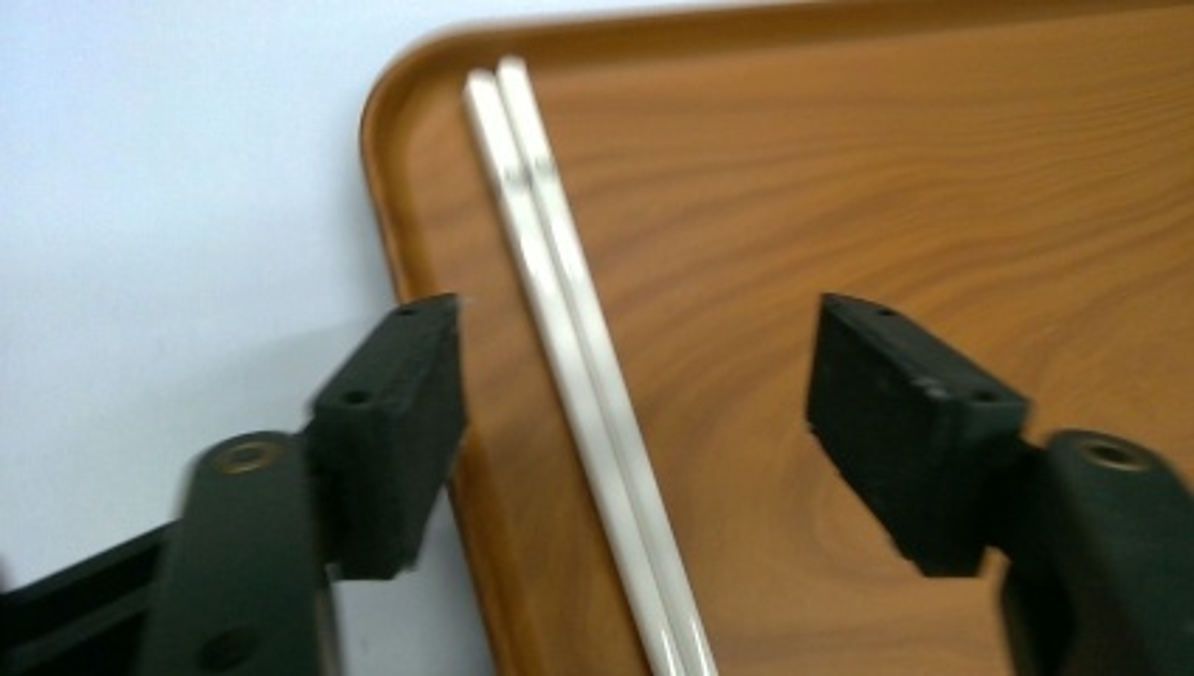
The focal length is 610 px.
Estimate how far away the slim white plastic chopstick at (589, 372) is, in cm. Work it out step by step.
Real size ≈ 1.4 cm
Edges: (558, 383), (617, 364)
Size in pixels = sqrt((617 - 558)^2 + (383 - 364)^2) = 62 px
Distance from the camera = focal length * real size / size in pixels = 610 * 1.4 / 62 = 13.8 cm
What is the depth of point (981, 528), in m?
0.075
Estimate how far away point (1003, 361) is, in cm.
16.4
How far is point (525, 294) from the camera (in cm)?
13.8
